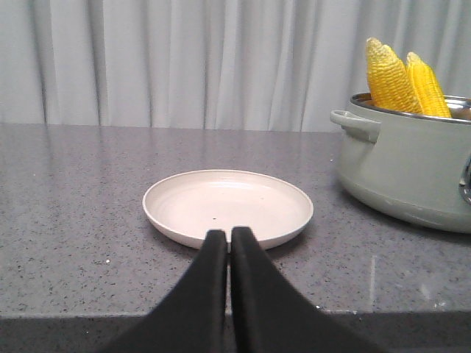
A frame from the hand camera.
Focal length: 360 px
Operator: Sorting the image centre and the corn by x descending, which comes first, the centre or the object?
Robot: the object
Operator: Would turning the camera left reduce the error in centring the corn?
Robot: no
Operator: With 12 o'clock as straight ahead, which is closer to the direction of the pot near [405, 162] for a viewer in front of the camera looking back at it: 3 o'clock or 9 o'clock?
Robot: 9 o'clock
